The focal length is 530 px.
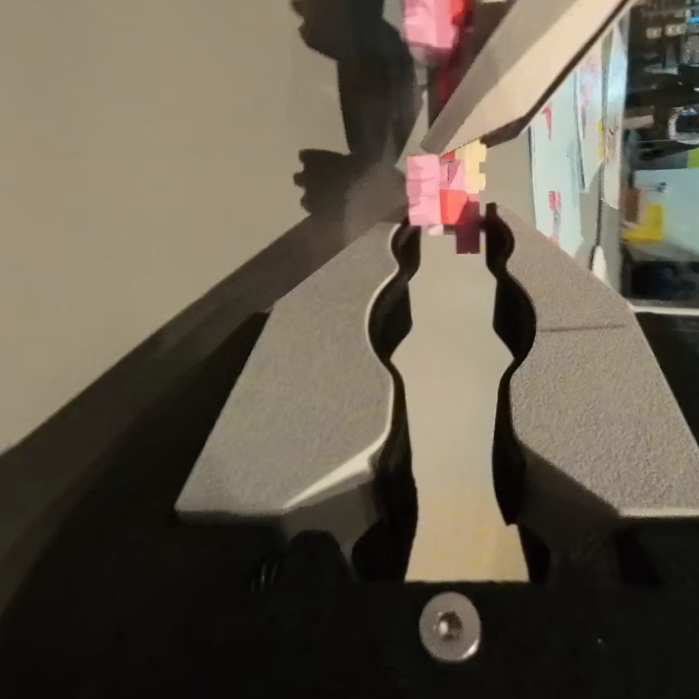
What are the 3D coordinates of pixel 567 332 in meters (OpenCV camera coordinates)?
(0.037, -0.003, 0.086)

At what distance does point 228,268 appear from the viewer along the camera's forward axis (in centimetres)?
12.0

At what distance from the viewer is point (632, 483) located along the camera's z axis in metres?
0.065

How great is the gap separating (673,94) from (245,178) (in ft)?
12.979

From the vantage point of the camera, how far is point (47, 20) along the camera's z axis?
0.083m

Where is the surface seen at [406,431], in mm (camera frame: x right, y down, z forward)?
(10, 12, 85)

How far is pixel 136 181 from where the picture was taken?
100 millimetres

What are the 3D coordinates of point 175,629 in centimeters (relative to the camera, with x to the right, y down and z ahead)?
(-1.5, 2.5, 6.0)

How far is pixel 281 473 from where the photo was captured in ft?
0.246

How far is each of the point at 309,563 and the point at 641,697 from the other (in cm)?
3.5

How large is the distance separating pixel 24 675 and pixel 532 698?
0.048 m

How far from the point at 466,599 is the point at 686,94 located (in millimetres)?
4018

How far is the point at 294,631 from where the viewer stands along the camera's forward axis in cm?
5.7

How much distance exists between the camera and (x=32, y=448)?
0.096 metres

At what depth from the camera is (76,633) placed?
0.066 meters

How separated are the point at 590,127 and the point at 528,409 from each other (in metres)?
0.436

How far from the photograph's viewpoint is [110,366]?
10.3 centimetres
